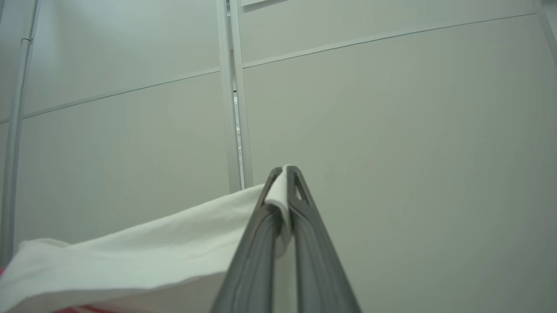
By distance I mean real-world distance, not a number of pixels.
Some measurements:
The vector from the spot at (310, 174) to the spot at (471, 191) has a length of 435 mm.
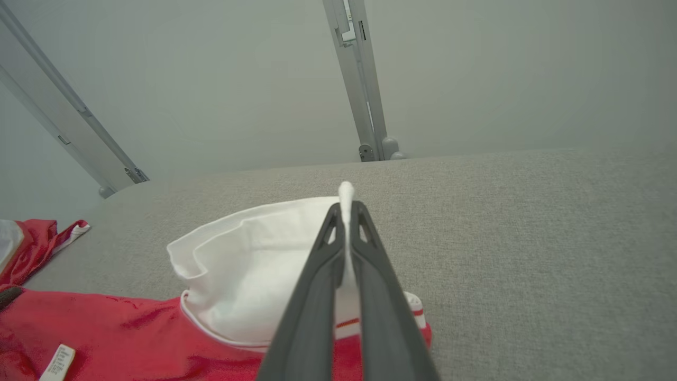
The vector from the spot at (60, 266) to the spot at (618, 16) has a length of 952 mm.
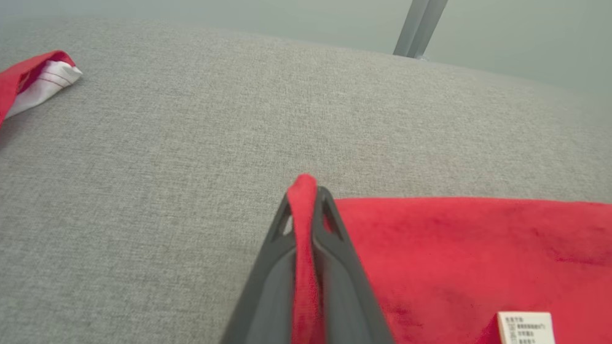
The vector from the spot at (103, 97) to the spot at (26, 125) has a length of 48 mm.
